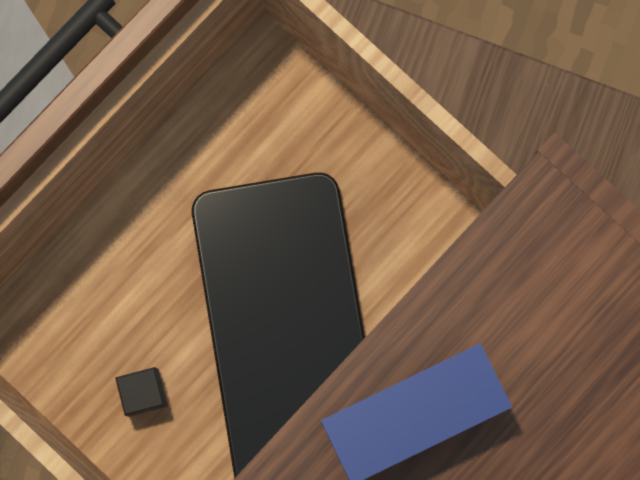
> Tell me which of the surface at 370,27 and the phone @ 275,299 is more distant from the lens. Return JSON.
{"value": "surface at 370,27"}
> Who's farther from the camera here, the surface at 402,65 or the surface at 14,291? Return JSON.
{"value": "surface at 402,65"}
> Estimate the camera's range to the block @ 141,392. Use inches. Return JSON.
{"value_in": 36.3}
> how far the block @ 141,392 from the phone @ 275,299
Use inches. Return JSON.
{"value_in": 3.2}
